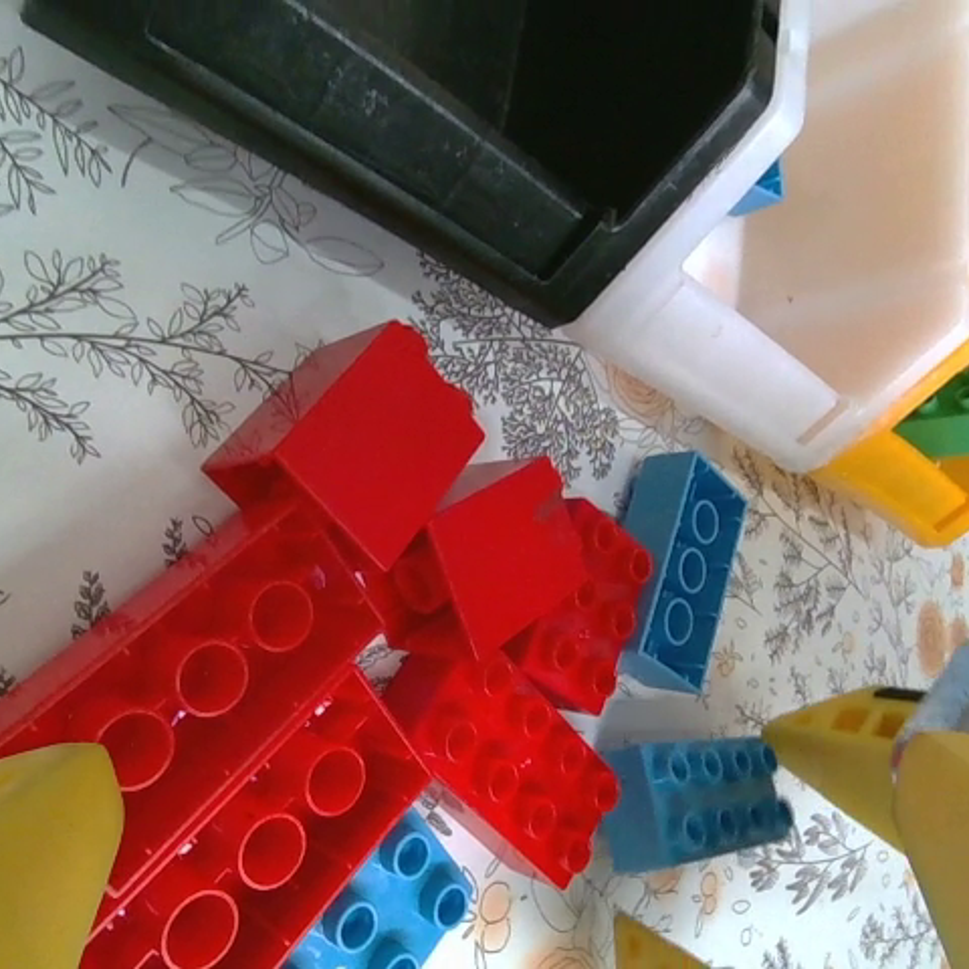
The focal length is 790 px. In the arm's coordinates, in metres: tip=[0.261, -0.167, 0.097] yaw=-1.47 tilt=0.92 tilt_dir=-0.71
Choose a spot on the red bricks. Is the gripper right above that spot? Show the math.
Red bricks: pixel (346, 669)
Going straight down, the gripper lands at: (266, 716)
Offset right in the picture ≈ 0.016 m
Offset up in the picture ≈ 0.007 m
Picture right, in the arm's axes = (cos(yaw), sin(yaw)) = (cos(-1.47), sin(-1.47)) = (0.101, -0.995)
Picture up, in the arm's axes = (-sin(yaw), cos(yaw)) = (0.995, 0.101)
Move = offset right * picture right + offset up * picture up = 0.016 * (0.101, -0.995) + 0.007 * (0.995, 0.101) = (0.009, -0.015) m
New position = tip + move = (0.261, -0.167) + (0.009, -0.015) = (0.270, -0.182) m
Length of the move = sqrt(0.009^2 + (-0.015)^2) = 0.017 m
Lined up (within 0.02 m)? 0.017 < 0.02, so yes
